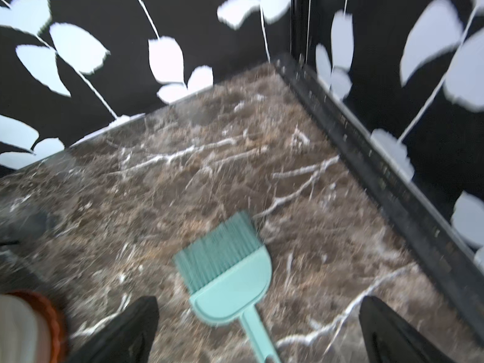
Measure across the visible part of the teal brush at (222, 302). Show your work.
True size ≈ 10.4 cm
Opposite edges: (196, 313), (269, 285)
Size in the image = √((269 - 196)² + (313 - 285)²) = 78 px
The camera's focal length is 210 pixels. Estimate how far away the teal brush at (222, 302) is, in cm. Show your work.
Distance = focal length · true size / size in the image = 210 · 10.4 / 78 = 28.0 cm
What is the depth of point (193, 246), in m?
0.323
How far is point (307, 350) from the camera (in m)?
0.245
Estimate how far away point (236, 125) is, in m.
0.424
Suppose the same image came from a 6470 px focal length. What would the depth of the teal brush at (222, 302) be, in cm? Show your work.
Distance = focal length · true size / size in the image = 6470 · 10.4 / 78 = 862.7 cm
